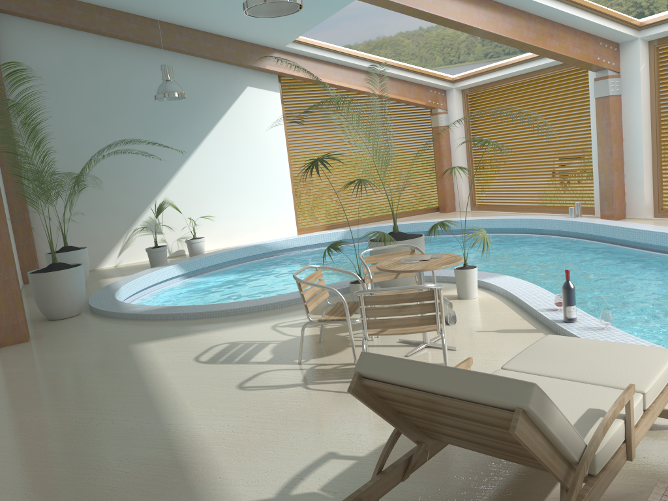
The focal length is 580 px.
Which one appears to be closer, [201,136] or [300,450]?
[300,450]

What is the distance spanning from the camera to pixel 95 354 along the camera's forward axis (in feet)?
18.6

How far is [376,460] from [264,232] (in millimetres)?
10308

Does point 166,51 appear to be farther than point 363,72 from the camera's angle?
No

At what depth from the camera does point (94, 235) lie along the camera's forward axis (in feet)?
38.0

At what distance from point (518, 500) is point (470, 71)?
40.7 ft

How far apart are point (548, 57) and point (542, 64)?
212cm

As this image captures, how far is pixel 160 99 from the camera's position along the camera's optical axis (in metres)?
9.58

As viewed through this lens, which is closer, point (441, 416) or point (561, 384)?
point (441, 416)

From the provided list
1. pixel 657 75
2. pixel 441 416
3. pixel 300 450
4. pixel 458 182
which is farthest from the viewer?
pixel 458 182

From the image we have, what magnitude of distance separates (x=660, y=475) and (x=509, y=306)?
121 inches

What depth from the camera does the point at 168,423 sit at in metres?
3.86

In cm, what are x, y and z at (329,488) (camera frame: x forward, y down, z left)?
(286, 118, 2)

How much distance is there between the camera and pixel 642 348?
304 cm

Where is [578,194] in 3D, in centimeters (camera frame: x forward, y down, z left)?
(1194, -116, -504)

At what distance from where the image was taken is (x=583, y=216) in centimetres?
1129

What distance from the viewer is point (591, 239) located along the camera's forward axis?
33.3 ft

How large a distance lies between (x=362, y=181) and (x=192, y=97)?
767 centimetres

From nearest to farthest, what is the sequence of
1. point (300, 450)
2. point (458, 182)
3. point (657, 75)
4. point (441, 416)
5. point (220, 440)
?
point (441, 416) → point (300, 450) → point (220, 440) → point (657, 75) → point (458, 182)

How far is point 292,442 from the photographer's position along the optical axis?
3.39 m

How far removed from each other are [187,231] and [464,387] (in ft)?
36.5

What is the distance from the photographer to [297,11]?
5059mm

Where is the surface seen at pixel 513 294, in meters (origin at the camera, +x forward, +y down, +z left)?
(5.83, 0.44, -1.80)
